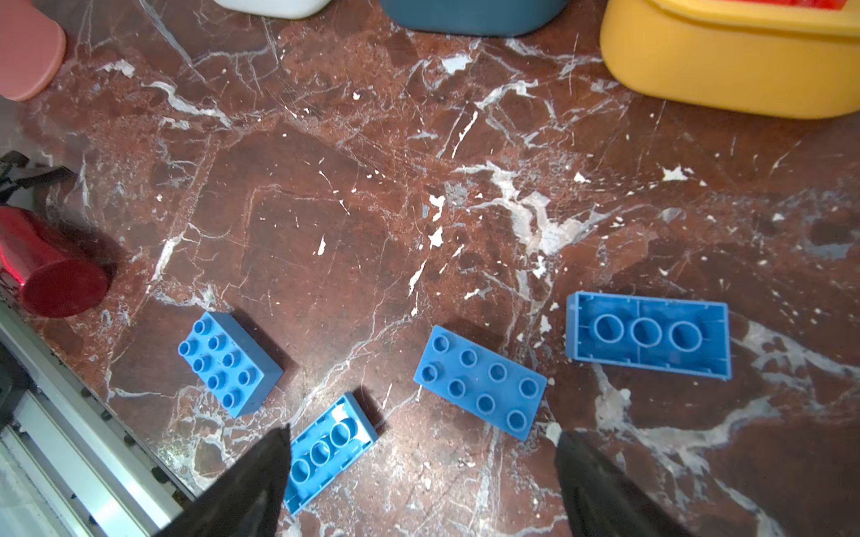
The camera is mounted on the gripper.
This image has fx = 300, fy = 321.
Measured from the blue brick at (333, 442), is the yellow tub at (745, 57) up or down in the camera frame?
up
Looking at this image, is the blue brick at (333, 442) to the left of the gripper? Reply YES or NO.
YES
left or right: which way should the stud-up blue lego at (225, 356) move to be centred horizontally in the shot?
right
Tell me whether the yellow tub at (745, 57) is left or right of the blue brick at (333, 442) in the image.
right
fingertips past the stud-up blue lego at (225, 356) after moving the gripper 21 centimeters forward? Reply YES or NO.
YES
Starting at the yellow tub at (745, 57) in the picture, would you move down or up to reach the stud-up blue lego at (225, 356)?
down
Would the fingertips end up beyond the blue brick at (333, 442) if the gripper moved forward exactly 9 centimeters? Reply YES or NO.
YES
